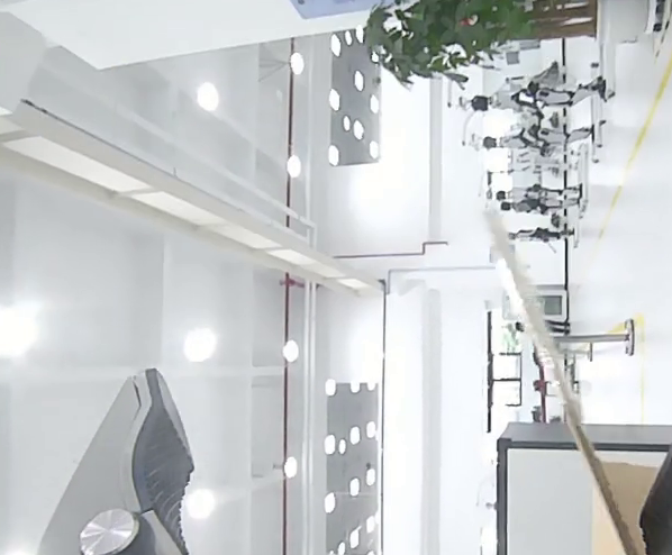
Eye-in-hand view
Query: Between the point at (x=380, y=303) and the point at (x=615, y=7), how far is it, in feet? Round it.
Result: 15 feet
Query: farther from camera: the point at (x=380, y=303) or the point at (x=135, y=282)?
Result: The point at (x=380, y=303)
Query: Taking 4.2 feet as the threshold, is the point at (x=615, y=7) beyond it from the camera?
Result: Yes
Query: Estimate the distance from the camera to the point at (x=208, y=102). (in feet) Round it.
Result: 20 feet
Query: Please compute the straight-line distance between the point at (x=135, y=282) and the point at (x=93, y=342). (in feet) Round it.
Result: 2 feet
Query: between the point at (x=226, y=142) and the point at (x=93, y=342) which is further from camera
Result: The point at (x=226, y=142)
